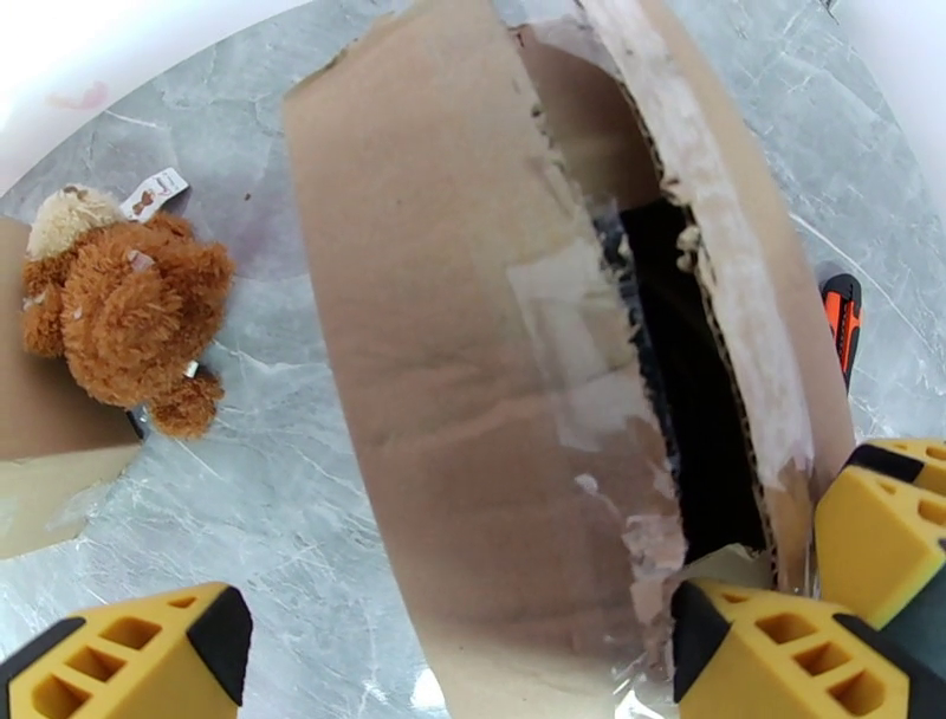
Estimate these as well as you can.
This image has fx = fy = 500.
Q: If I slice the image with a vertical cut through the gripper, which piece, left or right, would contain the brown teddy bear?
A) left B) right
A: A
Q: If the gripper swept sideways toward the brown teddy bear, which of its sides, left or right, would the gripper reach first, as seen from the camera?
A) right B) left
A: A
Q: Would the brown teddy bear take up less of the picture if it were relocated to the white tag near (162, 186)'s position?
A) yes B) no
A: A
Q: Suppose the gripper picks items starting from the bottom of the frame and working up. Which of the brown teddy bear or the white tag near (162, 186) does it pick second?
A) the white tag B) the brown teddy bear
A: A
